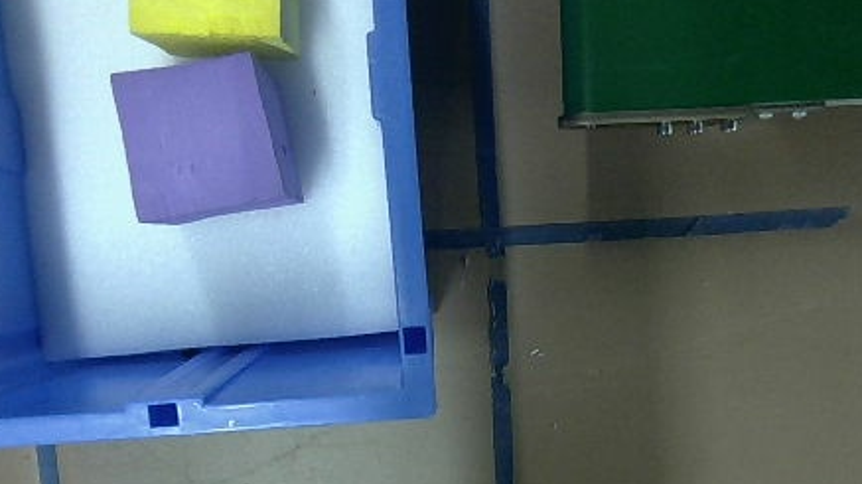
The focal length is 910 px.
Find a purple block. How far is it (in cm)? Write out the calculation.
Position in the image: (204, 123)
Endpoints: (193, 64), (220, 214)
Size in the image = √((220 − 193)² + (214 − 64)²) = 152 px
Real size ≈ 6.0 cm
Distance = focal length × real size / size in the image = 910 × 6.0 / 152 = 35.9 cm
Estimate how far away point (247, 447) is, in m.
0.486
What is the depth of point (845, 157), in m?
0.467
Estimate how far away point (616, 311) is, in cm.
47.8
